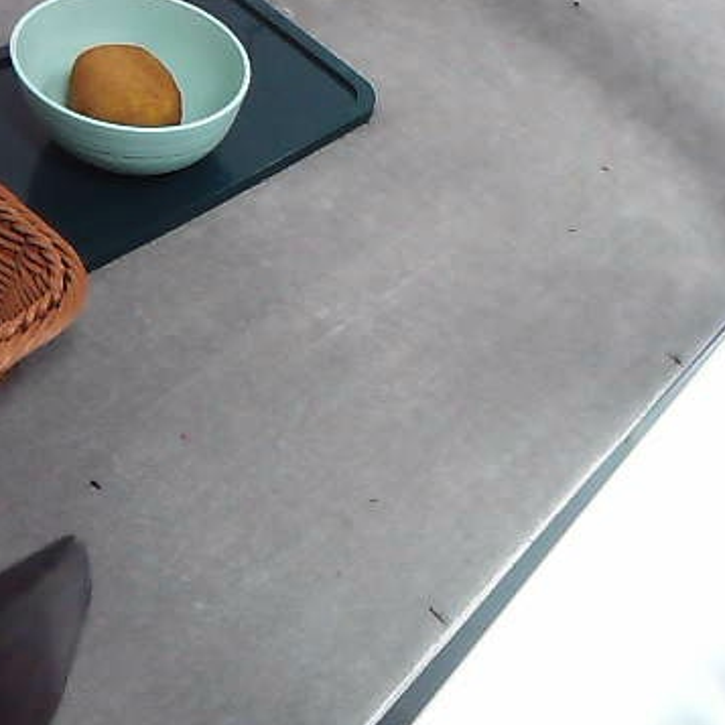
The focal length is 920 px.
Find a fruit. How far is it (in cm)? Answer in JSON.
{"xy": [122, 86], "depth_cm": 48.5}
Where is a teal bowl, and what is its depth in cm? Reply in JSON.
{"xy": [189, 41], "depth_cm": 53.5}
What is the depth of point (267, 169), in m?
0.541
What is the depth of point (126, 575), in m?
0.376
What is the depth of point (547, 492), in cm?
45.2
